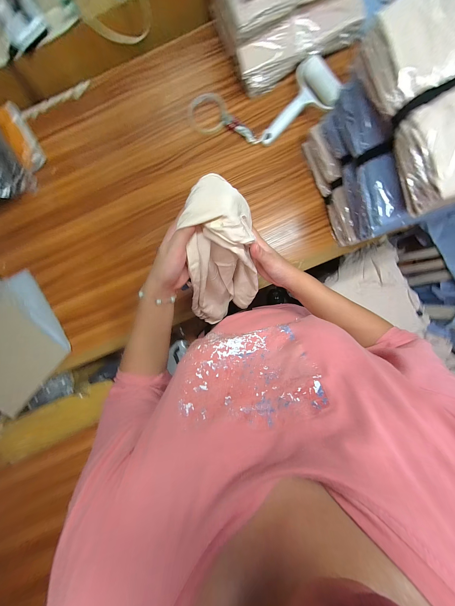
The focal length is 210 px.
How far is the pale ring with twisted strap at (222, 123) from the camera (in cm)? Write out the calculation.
Endpoints: (201, 94), (253, 145)
Actual span ≈ 17.2 cm
Apparent span = sqrt((253 - 201)^2 + (145 - 94)^2) = 73 px
Depth = focal length * actual span / apparent span = 210 * 17.2 / 73 = 49.5 cm
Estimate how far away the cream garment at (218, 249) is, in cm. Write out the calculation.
Endpoints: (201, 178), (226, 314)
Actual span ≈ 24.6 cm
Apparent span = sqrt((226 - 201)^2 + (314 - 178)^2) = 138 px
Depth = focal length * actual span / apparent span = 210 * 24.6 / 138 = 37.4 cm
